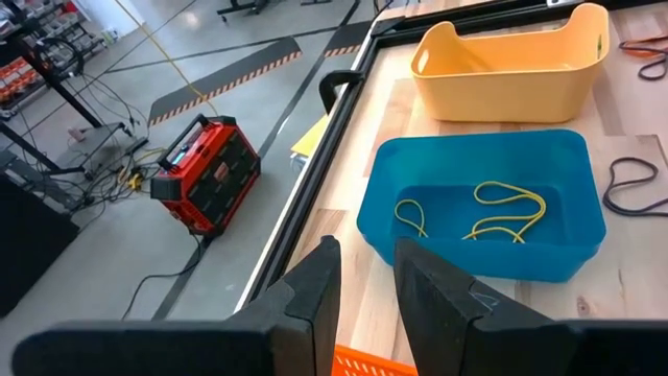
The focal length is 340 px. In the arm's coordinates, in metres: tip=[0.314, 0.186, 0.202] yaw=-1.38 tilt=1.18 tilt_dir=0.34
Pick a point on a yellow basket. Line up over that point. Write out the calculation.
Yellow basket: pixel (511, 77)
Where the gripper would land: below the image
Gap right in the image ≈ 0.142 m
Gap up in the image ≈ 0.275 m
Image right, in the arm's axes = (cos(yaw), sin(yaw)) = (cos(-1.38), sin(-1.38)) = (0.190, -0.982)
Image up, in the arm's axes = (-sin(yaw), cos(yaw)) = (0.982, 0.190)
Move = gap right × image right + gap up × image up = 0.142 × (0.190, -0.982) + 0.275 × (0.982, 0.190) = (0.297, -0.087) m
New position = tip + move = (0.314, 0.186) + (0.297, -0.087) = (0.611, 0.099) m
Length of the move = √(0.297² + (-0.087)²) = 0.309 m
Lined up to begin with (within 0.02 m)? 0.309 ≥ 0.02, so no
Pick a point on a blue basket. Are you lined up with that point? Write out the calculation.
Blue basket: pixel (430, 170)
Where the gripper would land: below the image
Gap right in the image ≈ 0.037 m
Gap up in the image ≈ 0.221 m
Image right, in the arm's axes = (cos(yaw), sin(yaw)) = (cos(-1.38), sin(-1.38)) = (0.190, -0.982)
Image up, in the arm's axes = (-sin(yaw), cos(yaw)) = (0.982, 0.190)
Move = gap right × image right + gap up × image up = 0.037 × (0.190, -0.982) + 0.221 × (0.982, 0.190) = (0.224, 0.006) m
New position = tip + move = (0.314, 0.186) + (0.224, 0.006) = (0.538, 0.192) m
Length of the move = √(0.224² + 0.006²) = 0.224 m
Lined up (within 0.02 m)? 0.224 ≥ 0.02, so no
